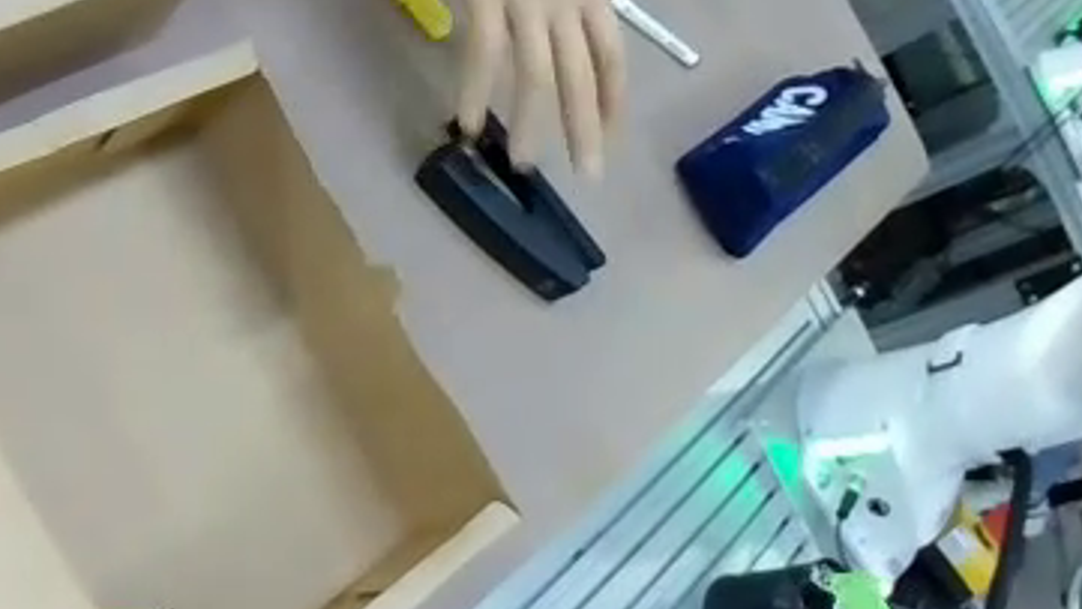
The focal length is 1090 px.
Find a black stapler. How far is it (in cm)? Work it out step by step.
Pixel: (508, 208)
Opposite edges: (447, 140), (580, 286)
Span in pixels = √((580 - 447)² + (286 - 140)²) = 197 px
True span ≈ 11.5 cm
Depth = focal length × true span / span in pixels = 1090 × 11.5 / 197 = 63.6 cm
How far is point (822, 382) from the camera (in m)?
0.971
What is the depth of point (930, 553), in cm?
103.0
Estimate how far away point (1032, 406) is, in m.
0.801
